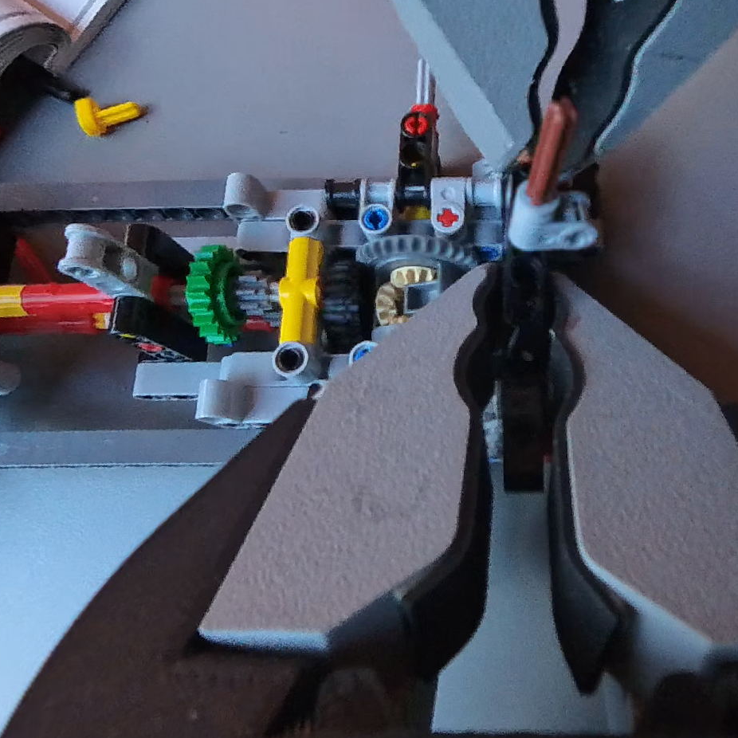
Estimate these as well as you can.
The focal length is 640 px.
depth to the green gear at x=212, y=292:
14.6 cm.
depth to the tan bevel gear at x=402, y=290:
14.7 cm.
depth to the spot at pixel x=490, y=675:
14.0 cm.
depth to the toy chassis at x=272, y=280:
14.9 cm.
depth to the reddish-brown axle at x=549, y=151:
9.5 cm.
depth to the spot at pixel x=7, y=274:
19.0 cm.
